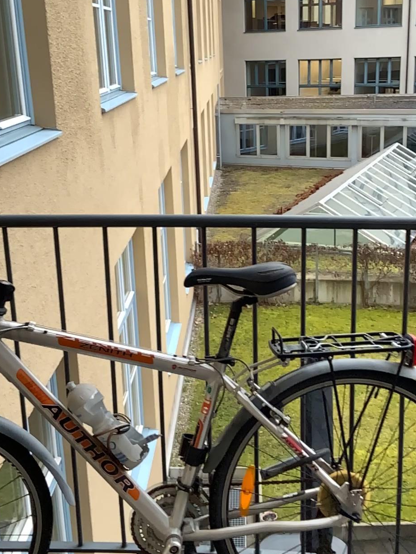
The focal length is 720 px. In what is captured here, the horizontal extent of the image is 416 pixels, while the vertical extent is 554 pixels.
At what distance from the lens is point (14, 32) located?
3843mm

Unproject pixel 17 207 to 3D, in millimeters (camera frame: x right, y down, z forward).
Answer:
(-956, -352, 3624)

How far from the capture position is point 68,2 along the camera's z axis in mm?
4225

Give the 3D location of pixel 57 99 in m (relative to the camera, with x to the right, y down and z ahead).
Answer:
(-0.87, -1.03, 4.13)

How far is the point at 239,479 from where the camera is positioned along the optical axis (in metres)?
1.79

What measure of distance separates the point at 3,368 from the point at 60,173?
265 centimetres

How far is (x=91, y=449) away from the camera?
1.74m

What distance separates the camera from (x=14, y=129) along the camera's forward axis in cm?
369

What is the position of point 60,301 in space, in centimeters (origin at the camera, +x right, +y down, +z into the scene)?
(-75, 12, 370)

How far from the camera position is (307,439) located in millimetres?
1859

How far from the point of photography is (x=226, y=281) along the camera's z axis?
1688mm

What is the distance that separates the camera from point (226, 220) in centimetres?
170

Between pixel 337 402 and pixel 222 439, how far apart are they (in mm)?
327

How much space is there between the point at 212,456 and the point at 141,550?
0.34 meters

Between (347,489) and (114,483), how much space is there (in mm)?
565

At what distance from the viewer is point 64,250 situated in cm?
428
